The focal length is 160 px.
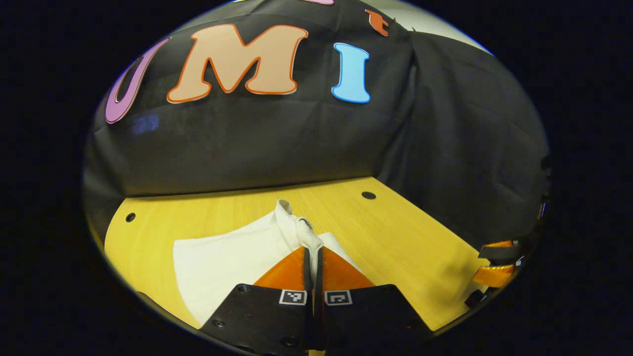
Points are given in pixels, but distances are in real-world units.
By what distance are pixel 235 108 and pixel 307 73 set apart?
213 mm

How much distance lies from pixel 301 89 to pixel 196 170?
1.246 feet

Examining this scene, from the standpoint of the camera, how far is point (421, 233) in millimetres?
343

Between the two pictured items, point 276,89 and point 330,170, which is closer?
point 276,89

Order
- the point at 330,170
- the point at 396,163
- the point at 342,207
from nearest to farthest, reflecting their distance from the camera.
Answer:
the point at 342,207 < the point at 330,170 < the point at 396,163

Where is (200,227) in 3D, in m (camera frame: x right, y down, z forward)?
(-0.281, 0.126, 0.294)

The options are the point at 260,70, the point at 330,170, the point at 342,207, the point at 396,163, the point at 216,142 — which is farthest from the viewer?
the point at 396,163

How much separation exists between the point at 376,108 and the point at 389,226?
446mm

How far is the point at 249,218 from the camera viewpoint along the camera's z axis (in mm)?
359

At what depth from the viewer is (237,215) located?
0.362 metres

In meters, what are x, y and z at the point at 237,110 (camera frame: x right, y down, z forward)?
(-0.191, -0.196, 0.315)

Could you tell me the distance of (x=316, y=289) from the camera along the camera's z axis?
74mm

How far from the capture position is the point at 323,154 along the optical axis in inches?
19.60

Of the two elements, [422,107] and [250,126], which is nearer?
[250,126]

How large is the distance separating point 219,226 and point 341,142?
1.482 ft

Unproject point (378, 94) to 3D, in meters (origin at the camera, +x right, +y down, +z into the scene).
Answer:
(0.223, -0.352, 0.451)

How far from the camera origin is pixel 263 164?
0.434 metres

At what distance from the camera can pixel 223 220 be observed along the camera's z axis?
0.335 m

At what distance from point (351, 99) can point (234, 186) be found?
1.547 feet

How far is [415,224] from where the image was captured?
0.380 meters

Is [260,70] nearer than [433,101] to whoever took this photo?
Yes

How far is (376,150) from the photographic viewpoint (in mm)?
588

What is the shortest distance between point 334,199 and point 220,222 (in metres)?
0.334
